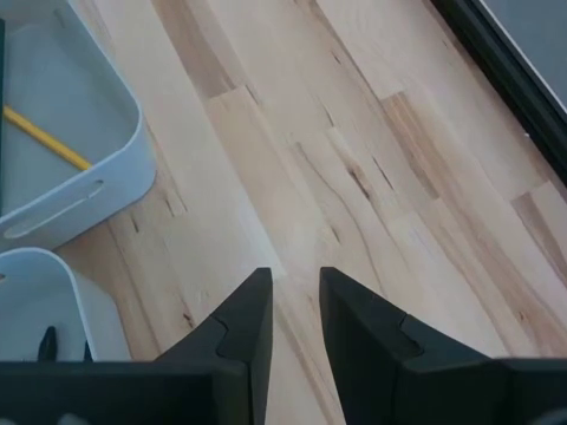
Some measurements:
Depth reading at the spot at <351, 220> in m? Close to 0.286 m.
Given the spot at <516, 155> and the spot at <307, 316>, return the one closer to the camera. The closer one is the spot at <307, 316>.
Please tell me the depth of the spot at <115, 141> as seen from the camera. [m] Maybe 0.279 m.
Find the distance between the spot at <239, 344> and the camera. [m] That's 0.065 m.
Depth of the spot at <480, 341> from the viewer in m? I'd say 0.273 m.
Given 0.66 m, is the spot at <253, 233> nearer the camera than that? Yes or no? yes
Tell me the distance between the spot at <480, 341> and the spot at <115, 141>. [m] That's roughly 0.299 m.
